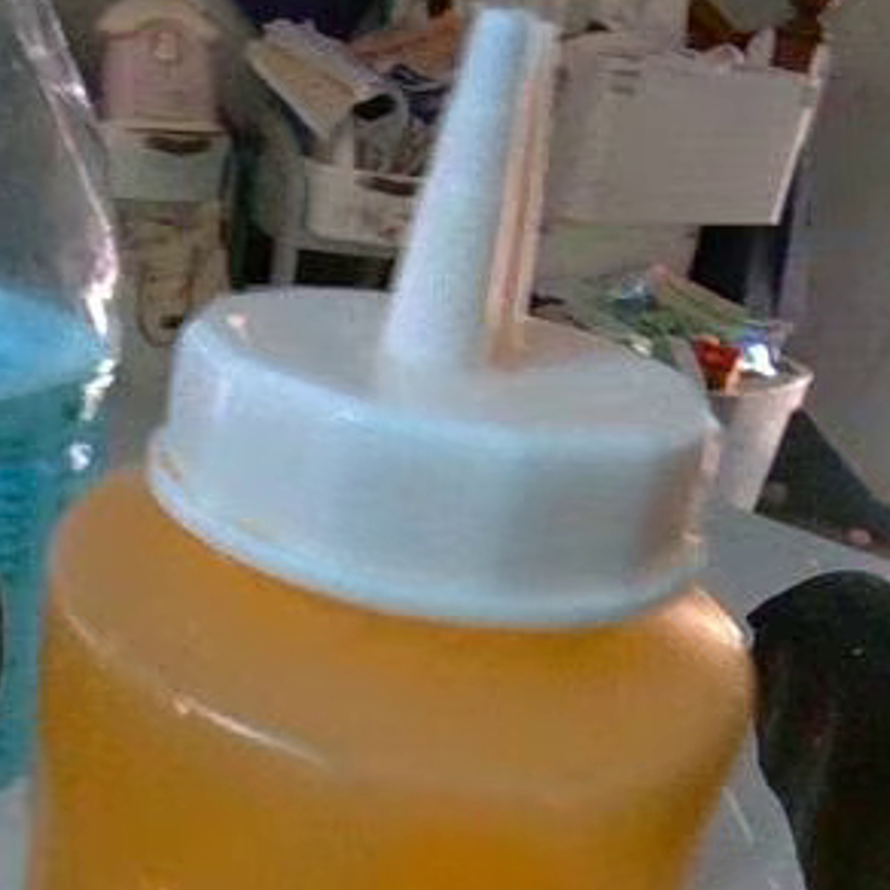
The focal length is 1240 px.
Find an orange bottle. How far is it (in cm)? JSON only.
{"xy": [397, 690], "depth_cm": 7.3}
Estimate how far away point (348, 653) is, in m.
0.07
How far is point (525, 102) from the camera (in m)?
0.08
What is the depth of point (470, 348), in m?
0.07
